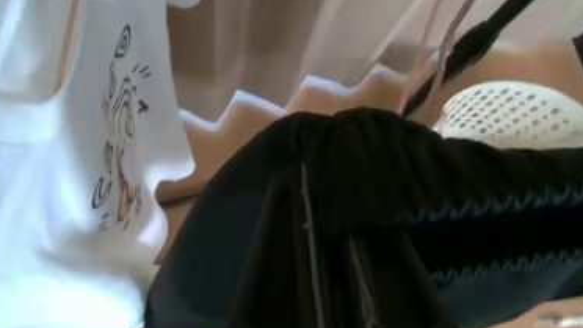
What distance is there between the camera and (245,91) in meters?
1.34

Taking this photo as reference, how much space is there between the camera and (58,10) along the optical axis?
300 mm

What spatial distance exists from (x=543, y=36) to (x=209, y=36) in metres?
1.11

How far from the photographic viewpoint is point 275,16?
101.2 centimetres

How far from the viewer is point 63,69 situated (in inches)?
12.24

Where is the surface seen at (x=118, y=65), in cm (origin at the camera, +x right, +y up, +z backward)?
(-14.9, 8.6, -45.1)

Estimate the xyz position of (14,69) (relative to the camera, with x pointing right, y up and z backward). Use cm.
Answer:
(-14.0, 4.8, -26.2)

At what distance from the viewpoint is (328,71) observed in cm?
135.2

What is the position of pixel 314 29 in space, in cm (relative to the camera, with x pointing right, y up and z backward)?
(5.1, 27.1, -105.6)

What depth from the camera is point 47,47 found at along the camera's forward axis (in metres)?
0.30

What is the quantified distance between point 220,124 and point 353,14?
0.44 m

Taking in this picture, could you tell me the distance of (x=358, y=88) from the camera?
4.739 ft

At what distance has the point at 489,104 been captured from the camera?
1.26 meters

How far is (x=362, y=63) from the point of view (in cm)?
130.2

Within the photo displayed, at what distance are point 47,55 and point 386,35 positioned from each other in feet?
3.17
